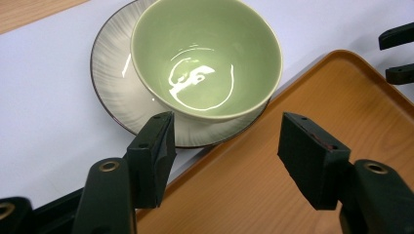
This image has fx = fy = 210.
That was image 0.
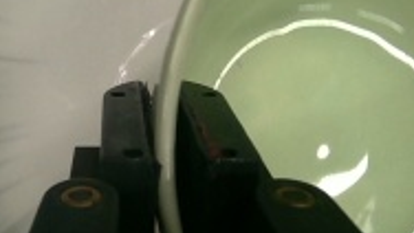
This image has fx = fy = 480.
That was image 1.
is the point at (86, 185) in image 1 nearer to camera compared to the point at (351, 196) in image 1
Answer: yes
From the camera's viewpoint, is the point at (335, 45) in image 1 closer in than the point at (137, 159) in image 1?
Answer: no
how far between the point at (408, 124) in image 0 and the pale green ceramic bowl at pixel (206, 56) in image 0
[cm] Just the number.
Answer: 26
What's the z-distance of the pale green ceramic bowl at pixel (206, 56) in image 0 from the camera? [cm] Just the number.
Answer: 24
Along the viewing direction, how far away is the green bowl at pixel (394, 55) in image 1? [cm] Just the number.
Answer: 17
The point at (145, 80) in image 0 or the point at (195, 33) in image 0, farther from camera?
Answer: point at (195, 33) in image 0
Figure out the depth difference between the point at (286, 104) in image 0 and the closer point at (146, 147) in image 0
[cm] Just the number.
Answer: 17
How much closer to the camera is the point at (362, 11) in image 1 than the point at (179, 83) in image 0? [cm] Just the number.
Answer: 7
